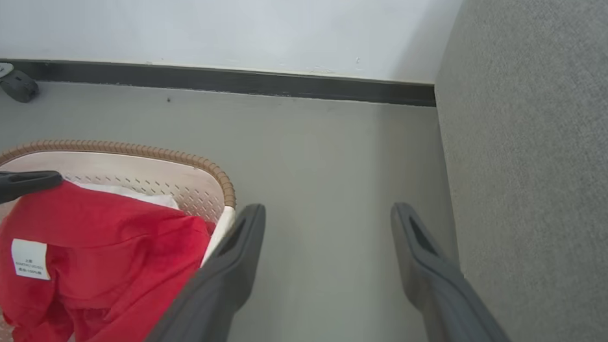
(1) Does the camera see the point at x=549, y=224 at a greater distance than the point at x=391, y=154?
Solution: No
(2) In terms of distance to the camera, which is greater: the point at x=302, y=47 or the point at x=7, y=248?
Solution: The point at x=302, y=47
